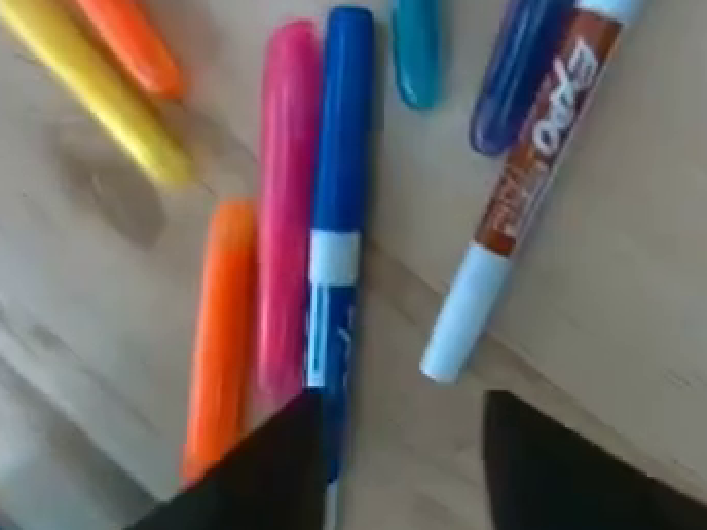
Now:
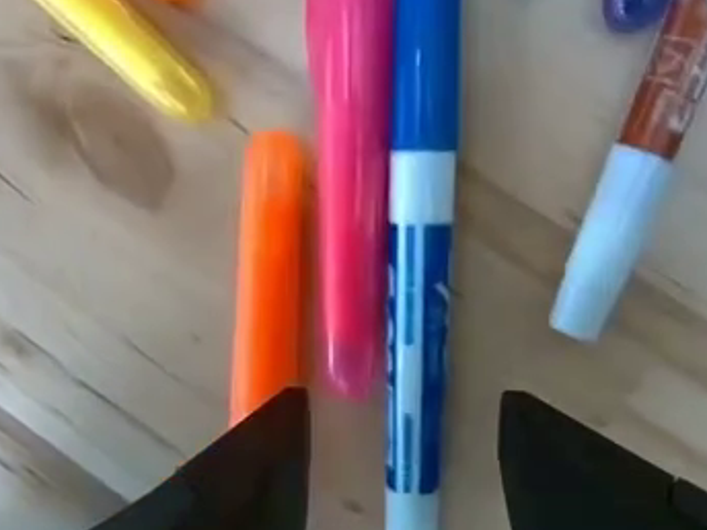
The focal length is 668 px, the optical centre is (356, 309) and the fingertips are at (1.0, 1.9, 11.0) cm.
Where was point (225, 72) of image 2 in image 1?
[203, 151]
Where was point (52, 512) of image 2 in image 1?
[63, 466]
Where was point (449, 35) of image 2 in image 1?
[357, 153]
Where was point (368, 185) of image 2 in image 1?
[295, 252]
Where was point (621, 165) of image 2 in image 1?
[474, 258]
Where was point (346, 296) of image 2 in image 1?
[275, 331]
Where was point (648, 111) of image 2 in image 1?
[492, 220]
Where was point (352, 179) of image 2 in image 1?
[284, 246]
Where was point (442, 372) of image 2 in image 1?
[342, 392]
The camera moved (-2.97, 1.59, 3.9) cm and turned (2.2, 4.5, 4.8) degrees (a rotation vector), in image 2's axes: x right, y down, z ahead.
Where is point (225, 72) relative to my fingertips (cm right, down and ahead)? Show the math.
Same point in image 1: (203, 151)
Lens distortion: small
Corrected for the turn = (203, 151) rotated by (-2.2, -4.5, -4.8) degrees = (136, 190)
Shift in y = 190 - 72 = 118 px
Pixels from centre = 190 - 309 = -119 px
Depth = (focal length * move down - pixels from centre * move ahead) / shift = (668 * 1.59 - (-119) * 3.9) / 118 = (1062.12 - (-464.1)) / 118 = 1526.22 / 118 = 12.9 cm
Right of the camera = (x - centre x) * depth / focal length = (225 - 356) * 12.9 / 668 = -2.5 cm
Down from the camera = (y - centre y) * depth / focal length = (72 - 309) * 12.9 / 668 = -4.6 cm
Offset = (right, down, depth) - fingertips = (-2.5, -4.6, 12.9) - (1.0, 1.9, 11.0) = (-3.5, -6.5, 1.9) cm
If I closed now, would that point be between the fingertips? no
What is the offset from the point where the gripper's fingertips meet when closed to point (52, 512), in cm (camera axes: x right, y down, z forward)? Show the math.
Same point in image 1: (63, 466)
Lens distortion: small
Corrected for the turn = (63, 466) rotated by (-2.2, -4.5, -4.8) degrees = (11, 527)
Shift in x = 11 - 52 = -41 px
Pixels from centre = 11 - 356 = -345 px
Depth = (focal length * move right - pixels from centre * move ahead) / shift = (668 * (-2.97) - (-345) * 3.9) / (-41) = (-1983.96 - (-1345.5)) / (-41) = -638.46 / (-41) = 15.6 cm
Right of the camera = (x - centre x) * depth / focal length = (52 - 356) * 15.6 / 668 = -7.1 cm
Down from the camera = (y - centre y) * depth / focal length = (512 - 309) * 15.6 / 668 = 4.7 cm
Offset = (right, down, depth) - fingertips = (-7.1, 4.7, 15.6) - (1.0, 1.9, 11.0) = (-8.1, 2.8, 4.6) cm
If I closed now, would that point be between the fingertips? no
